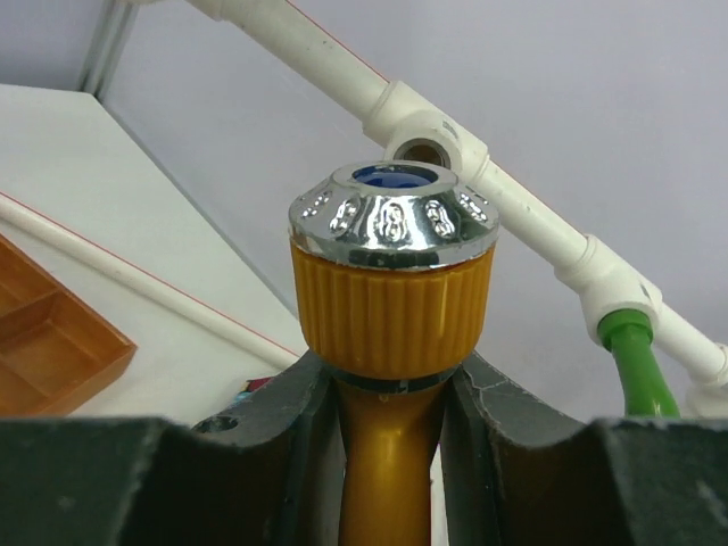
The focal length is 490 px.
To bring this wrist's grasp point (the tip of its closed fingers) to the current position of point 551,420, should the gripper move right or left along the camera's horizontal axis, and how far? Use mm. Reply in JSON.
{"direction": "right", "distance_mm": 20}

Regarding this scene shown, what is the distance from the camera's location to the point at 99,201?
64.7 cm

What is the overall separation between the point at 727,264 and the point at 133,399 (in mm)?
604

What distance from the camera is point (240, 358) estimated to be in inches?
23.21

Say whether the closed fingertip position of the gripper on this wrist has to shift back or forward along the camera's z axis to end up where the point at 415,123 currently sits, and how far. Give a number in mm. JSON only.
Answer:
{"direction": "forward", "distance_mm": 84}

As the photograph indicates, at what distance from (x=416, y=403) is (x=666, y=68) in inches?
20.39

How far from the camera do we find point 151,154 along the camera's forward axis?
805 millimetres

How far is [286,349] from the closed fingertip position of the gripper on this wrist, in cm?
47.6

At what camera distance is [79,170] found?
0.666 meters

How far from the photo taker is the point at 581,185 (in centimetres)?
52.4

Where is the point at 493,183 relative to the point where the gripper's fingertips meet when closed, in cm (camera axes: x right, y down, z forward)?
(6.2, -6.6, 11.6)

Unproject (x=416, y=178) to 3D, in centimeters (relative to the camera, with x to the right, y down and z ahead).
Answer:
(1.1, -1.9, 9.9)

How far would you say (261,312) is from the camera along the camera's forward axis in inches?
26.33

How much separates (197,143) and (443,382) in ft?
2.444

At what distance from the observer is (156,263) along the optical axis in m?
0.624

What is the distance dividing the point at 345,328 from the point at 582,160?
20.07 inches

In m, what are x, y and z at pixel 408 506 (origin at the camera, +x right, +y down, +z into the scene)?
(0.009, 0.047, 0.098)

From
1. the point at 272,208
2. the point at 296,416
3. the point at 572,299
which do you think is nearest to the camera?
the point at 296,416

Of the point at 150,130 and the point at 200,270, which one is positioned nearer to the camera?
the point at 200,270

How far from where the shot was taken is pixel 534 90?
526 millimetres

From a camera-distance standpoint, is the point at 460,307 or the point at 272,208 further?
the point at 272,208

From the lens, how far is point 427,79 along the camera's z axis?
0.578 meters

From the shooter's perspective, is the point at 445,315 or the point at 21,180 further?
the point at 21,180

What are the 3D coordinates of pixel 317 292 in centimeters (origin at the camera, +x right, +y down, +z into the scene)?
(-0.8, 0.4, 9.0)

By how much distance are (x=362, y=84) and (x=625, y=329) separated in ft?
0.616

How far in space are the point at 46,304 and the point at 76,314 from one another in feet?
0.086

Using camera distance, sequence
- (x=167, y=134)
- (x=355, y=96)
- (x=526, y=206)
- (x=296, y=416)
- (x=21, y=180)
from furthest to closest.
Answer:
1. (x=167, y=134)
2. (x=21, y=180)
3. (x=526, y=206)
4. (x=355, y=96)
5. (x=296, y=416)
